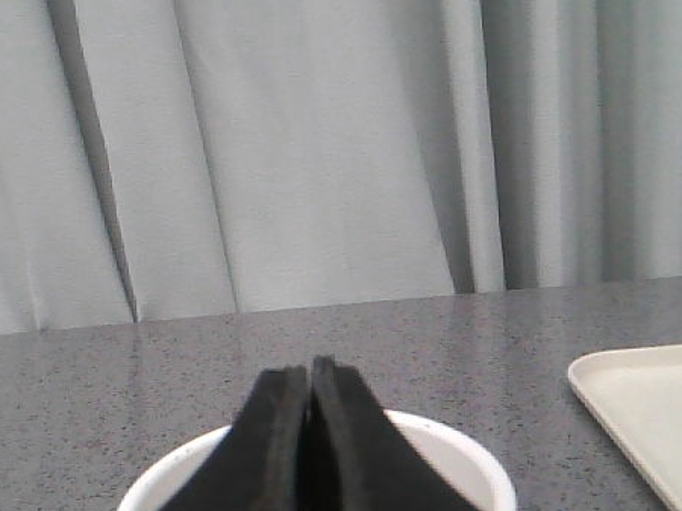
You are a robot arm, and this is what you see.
Looking at pixel (50, 6) and pixel (566, 358), the one further back is pixel (50, 6).
Looking at the grey table at (18, 414) and pixel (552, 37), the one further back is pixel (552, 37).
Looking at pixel (247, 131) and pixel (385, 391), the one further back is pixel (247, 131).
As the crow flies, pixel (552, 37) to the grey table at (18, 414) is 488 mm.
Between pixel (528, 132) and pixel (379, 272), the distance is 174 mm.
The straight-line distance between pixel (50, 6) and pixel (385, 391) is 415 mm.
Measured from the camera, pixel (379, 272) is 641 mm away.
Pixel (528, 132) appears at a camera distance of 644 mm.
